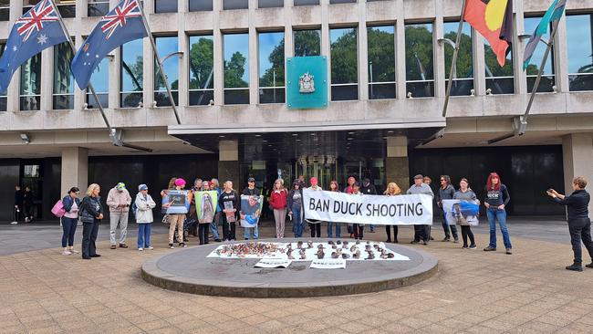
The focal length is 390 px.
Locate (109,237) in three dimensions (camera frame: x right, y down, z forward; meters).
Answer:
(-6.99, 2.64, 14.71)

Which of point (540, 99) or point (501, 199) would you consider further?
point (540, 99)

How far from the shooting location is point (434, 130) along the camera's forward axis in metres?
15.0

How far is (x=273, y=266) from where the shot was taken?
24.4ft

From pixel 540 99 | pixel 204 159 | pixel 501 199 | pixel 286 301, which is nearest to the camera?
pixel 286 301

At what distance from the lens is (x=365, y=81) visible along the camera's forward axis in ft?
62.7

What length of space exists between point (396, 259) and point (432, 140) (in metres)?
13.7

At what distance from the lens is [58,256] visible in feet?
33.8

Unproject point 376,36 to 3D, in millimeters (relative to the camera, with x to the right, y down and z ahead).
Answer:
(3962, -6452, 19578)

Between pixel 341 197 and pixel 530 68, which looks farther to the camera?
pixel 530 68

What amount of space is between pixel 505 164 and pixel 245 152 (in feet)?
53.4

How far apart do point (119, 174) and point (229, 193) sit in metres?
17.6

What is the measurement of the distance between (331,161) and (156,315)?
56.6ft

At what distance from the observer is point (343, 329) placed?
181 inches

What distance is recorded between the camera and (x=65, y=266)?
8.88m

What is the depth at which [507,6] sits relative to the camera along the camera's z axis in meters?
12.0

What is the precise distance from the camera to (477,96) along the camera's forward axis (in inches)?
721

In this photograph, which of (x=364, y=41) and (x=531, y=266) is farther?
(x=364, y=41)

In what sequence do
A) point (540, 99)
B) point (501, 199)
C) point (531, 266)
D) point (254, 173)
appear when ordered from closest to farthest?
point (531, 266) < point (501, 199) < point (540, 99) < point (254, 173)

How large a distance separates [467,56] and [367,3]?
5.53m

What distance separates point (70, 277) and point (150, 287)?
2.06 meters

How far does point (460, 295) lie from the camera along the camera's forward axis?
6.05 meters

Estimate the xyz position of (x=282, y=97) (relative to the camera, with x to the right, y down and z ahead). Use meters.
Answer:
(-0.71, -3.48, 19.69)
